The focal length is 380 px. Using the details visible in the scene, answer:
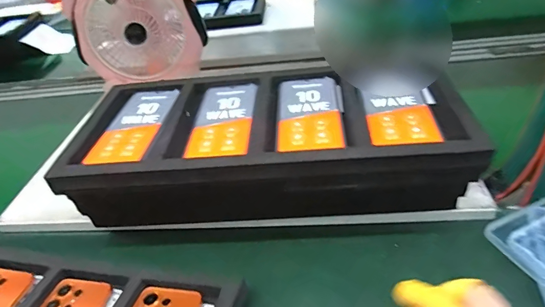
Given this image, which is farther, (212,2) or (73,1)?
(212,2)

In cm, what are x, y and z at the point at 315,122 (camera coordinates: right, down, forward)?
(5.2, -3.8, 46.3)

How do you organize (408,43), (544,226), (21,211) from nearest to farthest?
(544,226) → (21,211) → (408,43)

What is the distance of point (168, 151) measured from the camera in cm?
43.8

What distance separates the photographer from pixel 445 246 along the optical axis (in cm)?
45.2

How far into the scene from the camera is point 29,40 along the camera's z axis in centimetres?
121.6

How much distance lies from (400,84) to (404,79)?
1.26 inches

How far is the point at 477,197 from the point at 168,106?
0.439m

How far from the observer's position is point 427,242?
462 millimetres

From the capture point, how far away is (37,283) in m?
0.459

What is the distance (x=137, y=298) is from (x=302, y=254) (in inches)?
7.81

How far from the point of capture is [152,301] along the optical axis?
420 millimetres

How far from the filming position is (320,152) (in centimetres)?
40.1

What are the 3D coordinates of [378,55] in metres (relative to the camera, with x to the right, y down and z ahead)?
(0.413, -0.385, 1.471)

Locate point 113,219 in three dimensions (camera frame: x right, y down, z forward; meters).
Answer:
(-0.217, 0.090, 0.514)

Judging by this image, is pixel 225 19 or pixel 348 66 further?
pixel 348 66

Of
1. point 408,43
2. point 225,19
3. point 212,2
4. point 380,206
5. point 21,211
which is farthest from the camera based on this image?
point 408,43

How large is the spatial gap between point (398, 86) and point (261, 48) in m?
0.620

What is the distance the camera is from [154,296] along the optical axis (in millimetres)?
423

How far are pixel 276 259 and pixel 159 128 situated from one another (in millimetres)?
228

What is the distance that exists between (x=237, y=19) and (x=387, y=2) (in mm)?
585

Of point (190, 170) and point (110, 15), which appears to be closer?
point (190, 170)

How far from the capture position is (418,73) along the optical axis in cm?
146.8
